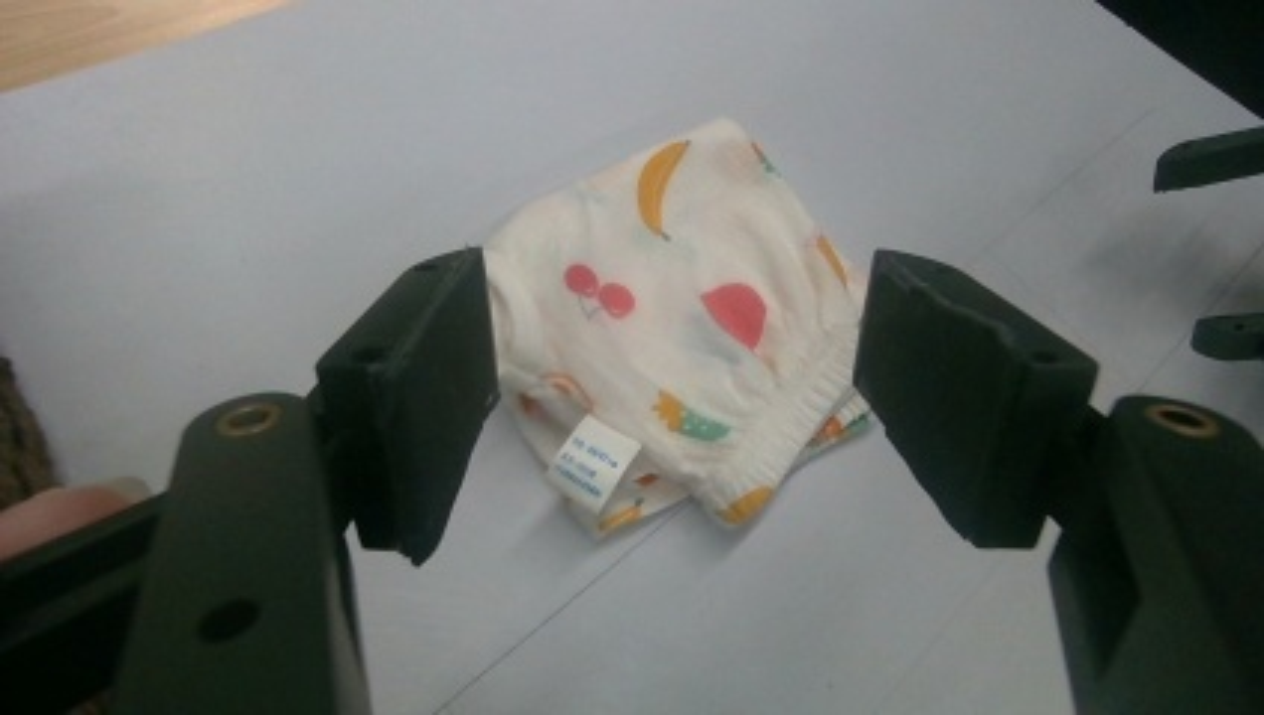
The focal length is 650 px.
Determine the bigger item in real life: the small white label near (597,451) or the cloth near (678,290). The cloth.
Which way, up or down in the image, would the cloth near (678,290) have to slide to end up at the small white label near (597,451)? Down.
